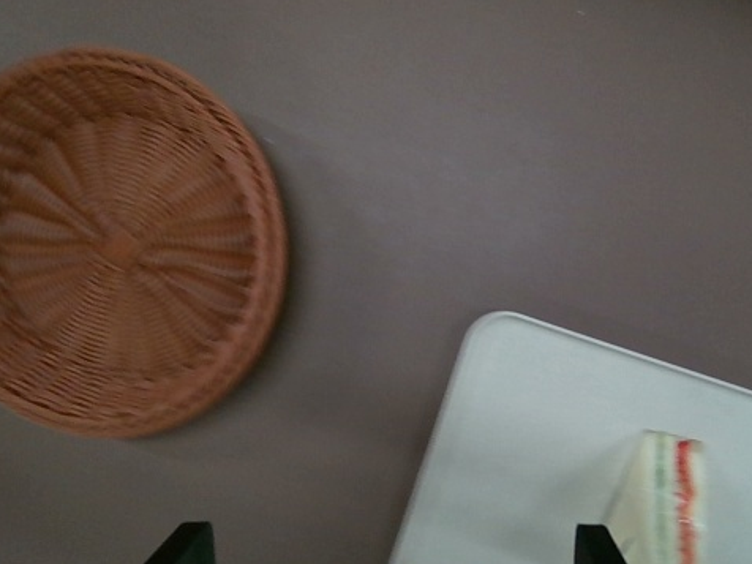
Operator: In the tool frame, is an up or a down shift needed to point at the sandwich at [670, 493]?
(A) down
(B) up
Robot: A
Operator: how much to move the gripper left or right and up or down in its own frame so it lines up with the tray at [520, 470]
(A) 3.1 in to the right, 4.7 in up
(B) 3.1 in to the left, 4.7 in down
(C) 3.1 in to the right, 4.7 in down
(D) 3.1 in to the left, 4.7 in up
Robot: C
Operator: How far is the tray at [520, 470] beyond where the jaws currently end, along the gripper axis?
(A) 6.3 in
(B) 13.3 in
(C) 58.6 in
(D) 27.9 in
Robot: B
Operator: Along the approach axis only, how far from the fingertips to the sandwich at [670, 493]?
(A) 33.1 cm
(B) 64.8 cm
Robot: A
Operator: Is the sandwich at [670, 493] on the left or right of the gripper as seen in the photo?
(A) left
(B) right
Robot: B
